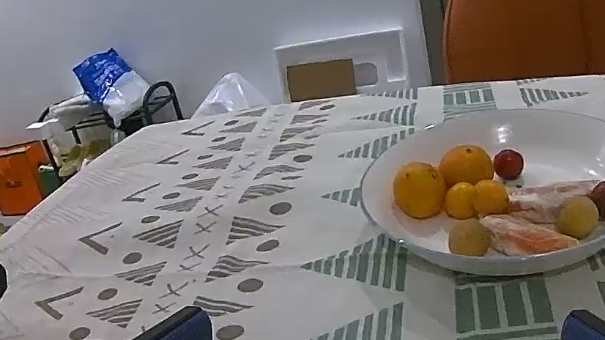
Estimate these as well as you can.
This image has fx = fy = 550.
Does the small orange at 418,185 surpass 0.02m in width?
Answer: Yes.
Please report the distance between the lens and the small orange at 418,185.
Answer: Approximately 0.384m.
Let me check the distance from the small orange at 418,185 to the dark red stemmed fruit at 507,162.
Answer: Approximately 0.080m.
